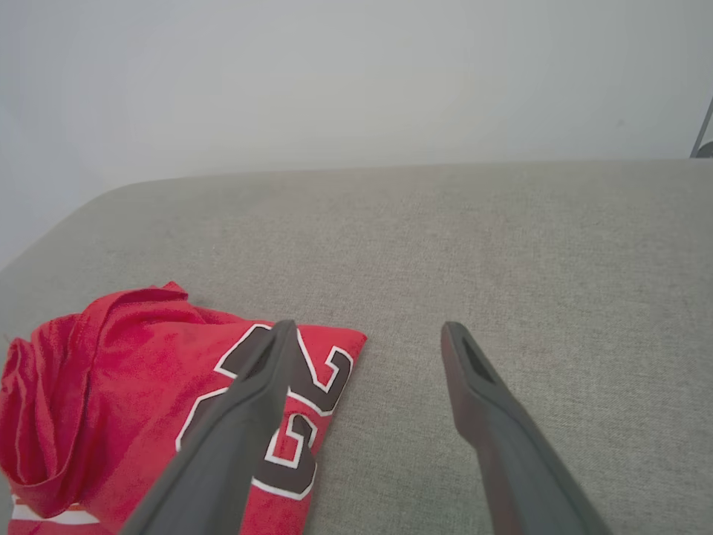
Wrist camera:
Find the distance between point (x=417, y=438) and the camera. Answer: About 20.3 cm
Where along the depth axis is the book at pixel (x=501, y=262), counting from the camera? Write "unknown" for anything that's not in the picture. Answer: unknown
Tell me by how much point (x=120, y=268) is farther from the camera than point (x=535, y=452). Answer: About 33.9 cm
